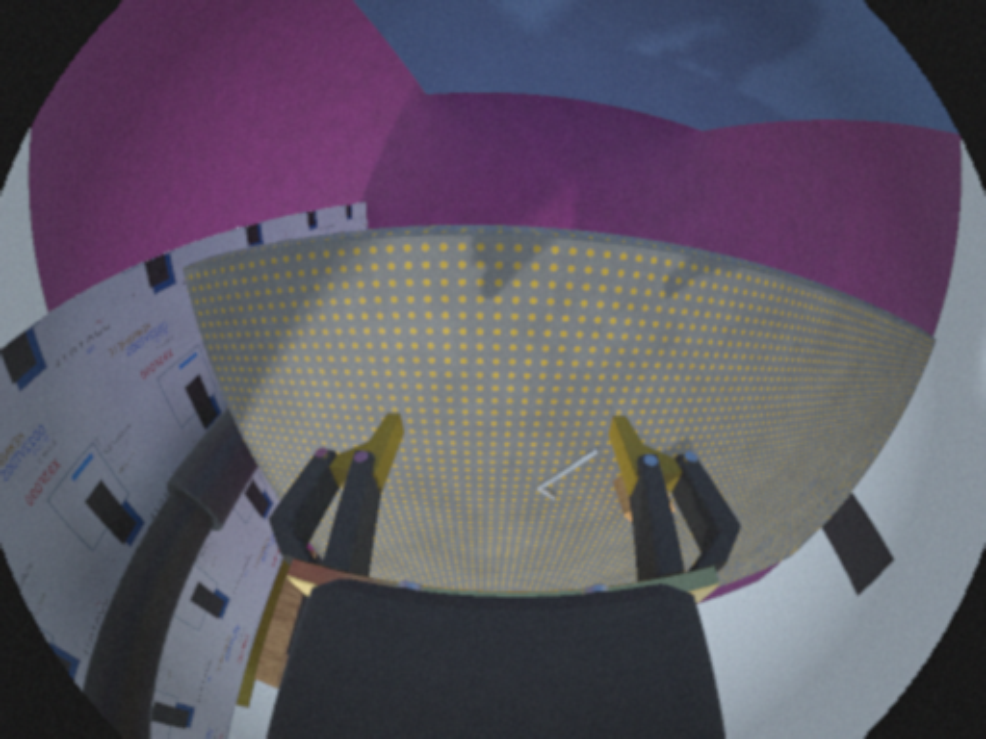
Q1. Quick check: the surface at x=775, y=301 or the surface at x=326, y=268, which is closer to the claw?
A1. The surface at x=326, y=268

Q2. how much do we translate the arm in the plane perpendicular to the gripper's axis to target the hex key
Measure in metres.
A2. Right: 0.039 metres, down: 0.084 metres

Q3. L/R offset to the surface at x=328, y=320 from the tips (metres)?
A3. Left: 0.091 metres

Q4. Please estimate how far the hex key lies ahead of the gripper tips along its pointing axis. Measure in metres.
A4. Around 0.052 metres

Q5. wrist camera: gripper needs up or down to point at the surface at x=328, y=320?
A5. Up

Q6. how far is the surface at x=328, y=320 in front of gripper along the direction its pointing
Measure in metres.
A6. Around 0.048 metres

